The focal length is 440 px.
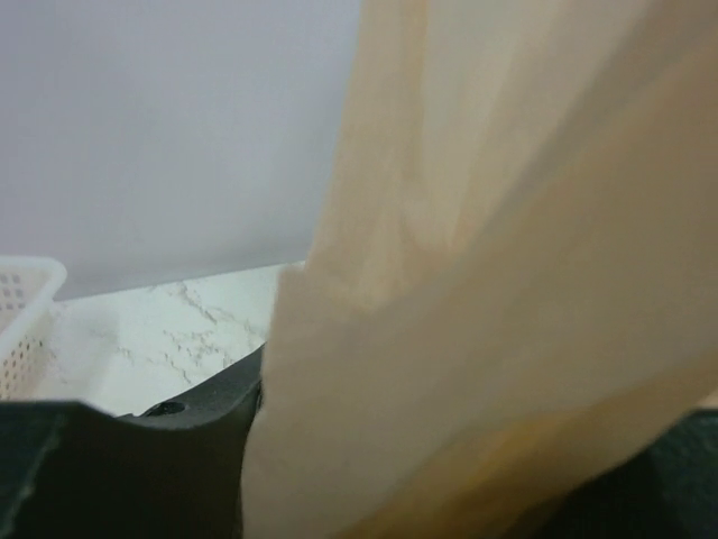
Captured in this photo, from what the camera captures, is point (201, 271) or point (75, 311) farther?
point (201, 271)

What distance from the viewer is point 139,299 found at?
0.533m

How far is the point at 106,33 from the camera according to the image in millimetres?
431

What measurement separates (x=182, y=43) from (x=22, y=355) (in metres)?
0.340

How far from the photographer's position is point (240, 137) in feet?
1.765

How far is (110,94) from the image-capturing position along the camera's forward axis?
45.8cm

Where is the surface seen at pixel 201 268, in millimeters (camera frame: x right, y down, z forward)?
(-224, -3, 600)

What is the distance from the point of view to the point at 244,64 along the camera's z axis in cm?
49.9

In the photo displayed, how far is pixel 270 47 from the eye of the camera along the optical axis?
19.75 inches

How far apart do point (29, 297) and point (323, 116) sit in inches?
14.96

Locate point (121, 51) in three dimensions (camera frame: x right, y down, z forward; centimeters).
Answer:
(-24.8, -22.4, 44.3)

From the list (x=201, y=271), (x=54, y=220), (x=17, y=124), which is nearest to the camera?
(x=17, y=124)

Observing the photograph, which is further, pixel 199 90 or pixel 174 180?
pixel 174 180

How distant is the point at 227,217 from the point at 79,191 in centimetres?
16.8

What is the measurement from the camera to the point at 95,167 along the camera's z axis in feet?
1.593

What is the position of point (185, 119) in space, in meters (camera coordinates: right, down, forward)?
(-0.206, -0.174, 0.501)

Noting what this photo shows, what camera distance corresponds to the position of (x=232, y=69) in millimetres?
496

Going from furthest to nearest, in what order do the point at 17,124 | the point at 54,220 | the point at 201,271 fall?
the point at 201,271 > the point at 54,220 > the point at 17,124

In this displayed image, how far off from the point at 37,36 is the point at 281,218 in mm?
318

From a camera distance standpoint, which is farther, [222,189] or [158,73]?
[222,189]

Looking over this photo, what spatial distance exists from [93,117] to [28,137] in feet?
0.213

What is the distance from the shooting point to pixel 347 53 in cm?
54.3

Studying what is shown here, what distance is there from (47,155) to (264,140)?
232 mm
